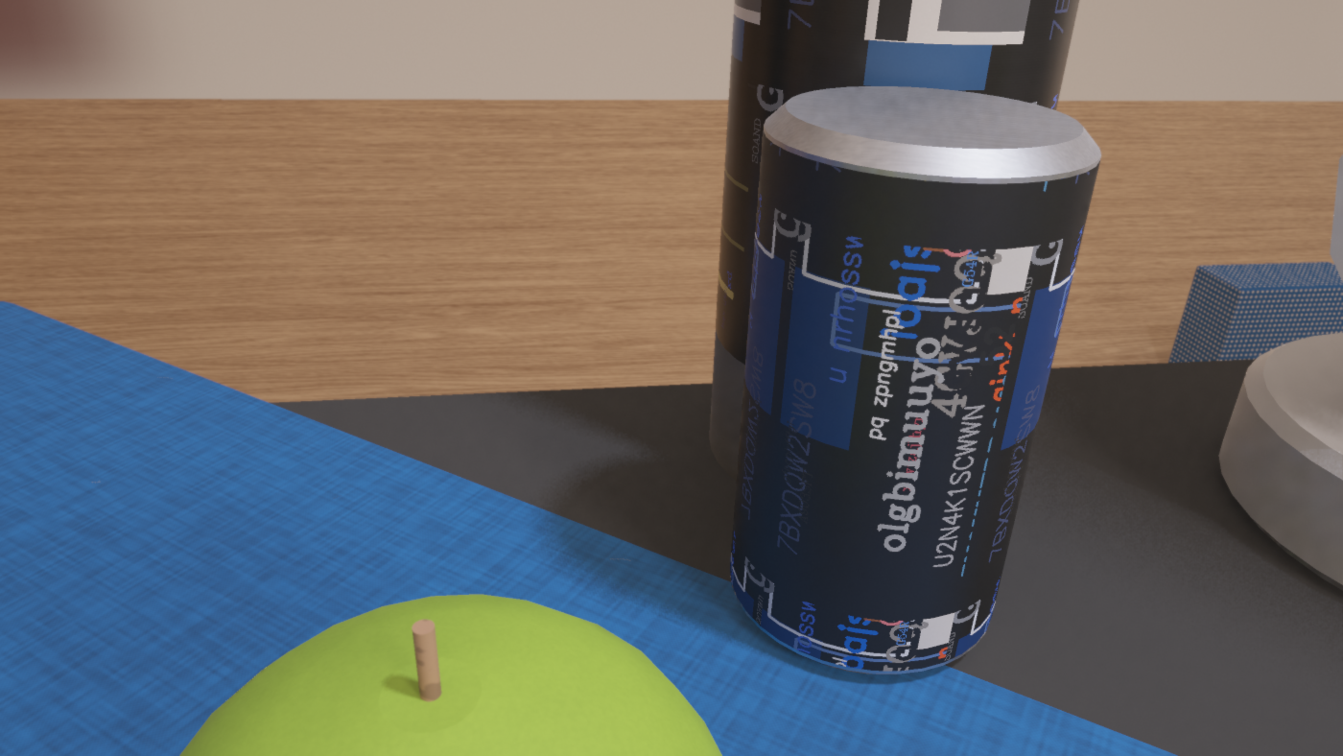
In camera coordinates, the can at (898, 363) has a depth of 18.2 centimetres.
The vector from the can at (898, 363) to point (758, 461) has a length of 4.5 centimetres.
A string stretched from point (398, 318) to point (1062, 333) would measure 153.9 centimetres.
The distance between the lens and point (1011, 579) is 25.7 centimetres.
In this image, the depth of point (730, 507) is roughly 28.3 centimetres.
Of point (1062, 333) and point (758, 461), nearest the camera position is point (758, 461).
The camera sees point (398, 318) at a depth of 219.5 centimetres.
